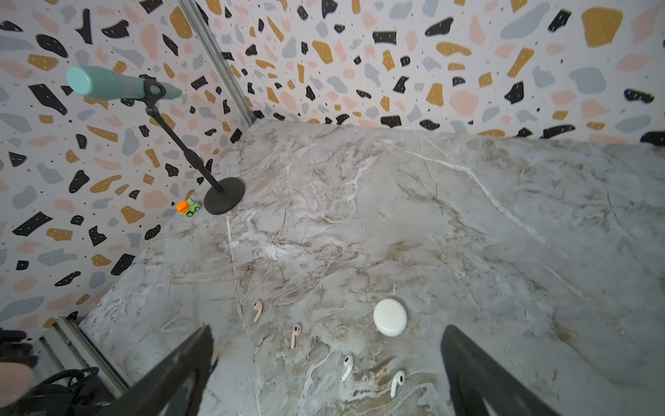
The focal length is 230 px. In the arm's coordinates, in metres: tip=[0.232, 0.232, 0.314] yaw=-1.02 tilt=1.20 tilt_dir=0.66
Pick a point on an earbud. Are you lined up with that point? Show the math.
Earbud: pixel (398, 380)
Spot straight below the gripper: (386, 395)
Error right in the picture: about 0.018 m
Error up in the picture: about 0.015 m
Picture right, in the arm's axes = (cos(yaw), sin(yaw)) = (cos(-1.02), sin(-1.02)) = (0.523, -0.852)
Picture up, in the arm's axes = (-sin(yaw), cos(yaw)) = (0.852, 0.523)
Move = error right * picture right + error up * picture up = 0.018 * (0.523, -0.852) + 0.015 * (0.852, 0.523) = (0.022, -0.007) m
Target = tip + move = (0.232, 0.232) + (0.022, -0.007) = (0.254, 0.225) m
Distance to move = sqrt(0.022^2 + (-0.007)^2) = 0.023 m
Lined up (within 0.02 m)? 0.023 >= 0.02, so no
